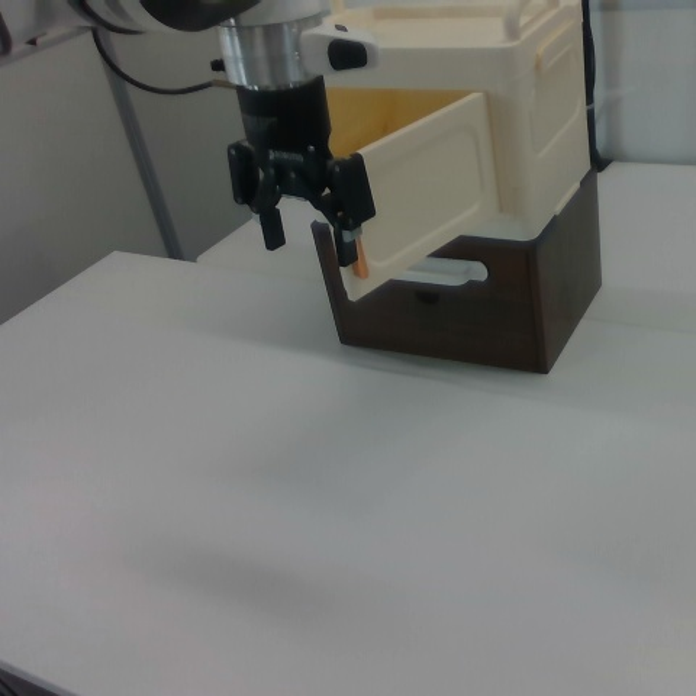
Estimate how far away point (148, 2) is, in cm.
61.6
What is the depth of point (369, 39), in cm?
73.3
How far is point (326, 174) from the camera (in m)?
0.79
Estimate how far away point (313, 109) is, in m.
0.75
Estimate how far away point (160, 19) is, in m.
0.63
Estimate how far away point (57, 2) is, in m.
0.67
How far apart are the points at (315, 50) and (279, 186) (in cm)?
13.8
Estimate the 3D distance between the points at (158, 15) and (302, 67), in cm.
13.0
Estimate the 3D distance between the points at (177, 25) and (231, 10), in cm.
4.4
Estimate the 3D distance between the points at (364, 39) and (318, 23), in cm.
4.1
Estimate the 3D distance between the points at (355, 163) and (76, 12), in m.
0.24
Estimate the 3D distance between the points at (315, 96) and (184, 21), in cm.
13.9
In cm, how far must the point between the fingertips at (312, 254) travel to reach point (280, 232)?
4.6
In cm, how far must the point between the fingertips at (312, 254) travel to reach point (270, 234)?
4.8
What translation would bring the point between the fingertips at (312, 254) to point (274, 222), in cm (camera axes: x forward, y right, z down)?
1.0, -3.8, -3.2
